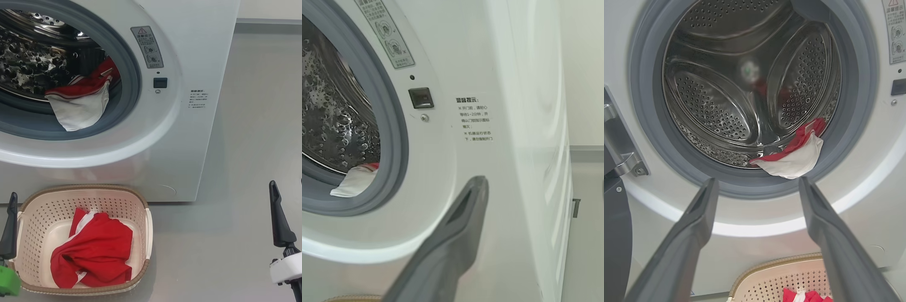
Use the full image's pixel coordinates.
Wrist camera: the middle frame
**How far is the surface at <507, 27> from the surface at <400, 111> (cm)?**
~14.4 cm

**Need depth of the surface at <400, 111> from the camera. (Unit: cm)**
~34.8 cm

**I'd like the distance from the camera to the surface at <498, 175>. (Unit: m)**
~0.312 m

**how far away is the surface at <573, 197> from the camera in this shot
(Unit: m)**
~0.821 m

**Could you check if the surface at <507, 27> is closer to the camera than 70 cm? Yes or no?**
yes

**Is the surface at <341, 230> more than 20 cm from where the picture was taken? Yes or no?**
yes

